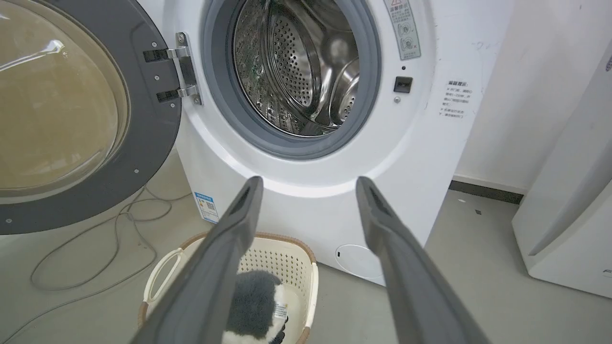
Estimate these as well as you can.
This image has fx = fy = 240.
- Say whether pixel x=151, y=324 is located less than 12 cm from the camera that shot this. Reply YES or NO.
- YES
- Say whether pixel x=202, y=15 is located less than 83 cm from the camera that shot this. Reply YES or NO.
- YES
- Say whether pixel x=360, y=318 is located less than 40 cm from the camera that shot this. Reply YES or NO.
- NO
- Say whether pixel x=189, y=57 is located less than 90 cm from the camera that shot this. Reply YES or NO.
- YES
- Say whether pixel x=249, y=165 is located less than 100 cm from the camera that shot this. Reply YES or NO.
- YES
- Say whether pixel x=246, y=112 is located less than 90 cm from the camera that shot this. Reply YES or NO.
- YES
